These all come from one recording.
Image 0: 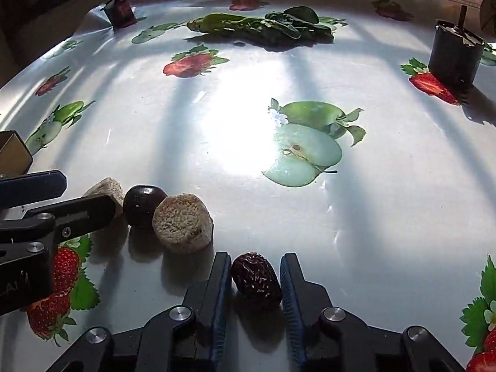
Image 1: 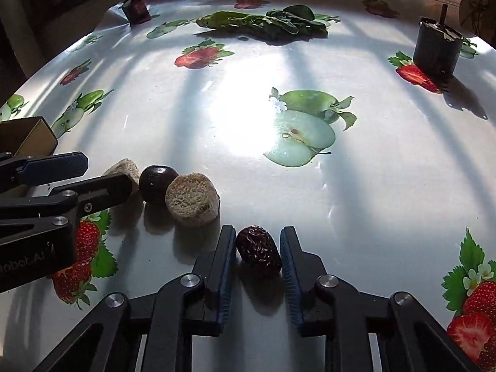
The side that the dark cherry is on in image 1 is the left.
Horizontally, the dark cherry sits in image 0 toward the left.
